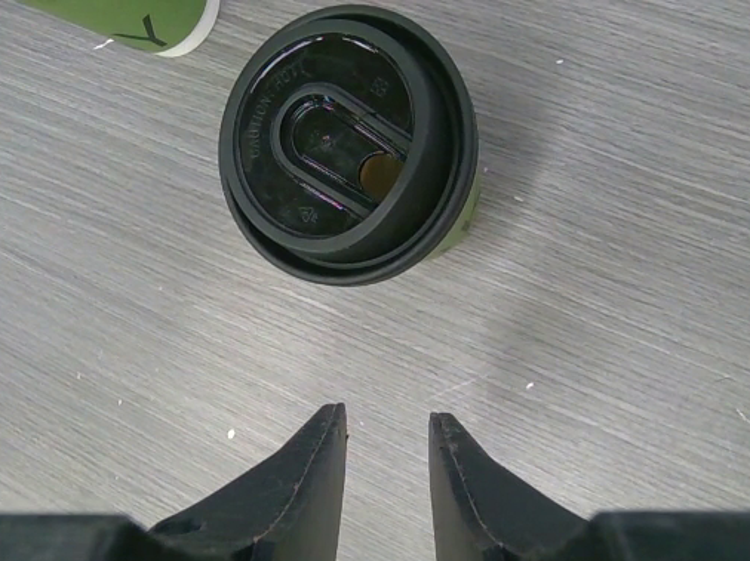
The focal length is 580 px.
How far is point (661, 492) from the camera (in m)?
0.274
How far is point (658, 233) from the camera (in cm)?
26.2
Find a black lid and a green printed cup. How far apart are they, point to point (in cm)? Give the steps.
Black lid: at (344, 147), depth ~ 18.0 cm
Green printed cup: at (166, 28), depth ~ 29.3 cm
Gap in the image plane ~ 14.3 cm
Depth gap = 29.3 - 18.0 = 11.3 cm
Distance = sqrt(gap in the image plane**2 + depth gap**2) = sqrt(14.3**2 + 11.3**2) = 18.2 cm
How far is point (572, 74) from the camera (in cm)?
26.6
